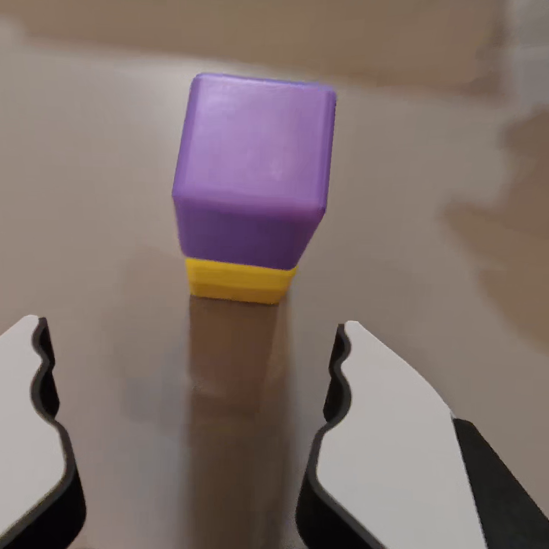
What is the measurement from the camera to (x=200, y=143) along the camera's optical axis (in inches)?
4.59

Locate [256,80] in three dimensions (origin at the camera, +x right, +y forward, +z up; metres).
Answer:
(-0.007, 0.127, 0.053)

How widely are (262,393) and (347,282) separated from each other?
0.216 feet

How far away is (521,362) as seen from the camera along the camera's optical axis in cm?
20.0

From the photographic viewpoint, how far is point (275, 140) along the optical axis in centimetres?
12.0

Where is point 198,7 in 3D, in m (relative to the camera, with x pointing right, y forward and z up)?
(-0.046, 0.247, 0.142)

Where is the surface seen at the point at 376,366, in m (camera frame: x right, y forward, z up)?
(0.024, 0.104, -0.023)

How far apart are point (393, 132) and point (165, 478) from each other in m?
0.20

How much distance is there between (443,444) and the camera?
8.2 cm

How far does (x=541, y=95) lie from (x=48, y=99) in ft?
0.83

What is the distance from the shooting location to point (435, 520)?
0.07 meters

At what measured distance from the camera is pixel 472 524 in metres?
0.07

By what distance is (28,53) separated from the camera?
0.22 meters

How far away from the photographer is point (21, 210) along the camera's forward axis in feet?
0.62

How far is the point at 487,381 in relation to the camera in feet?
0.64
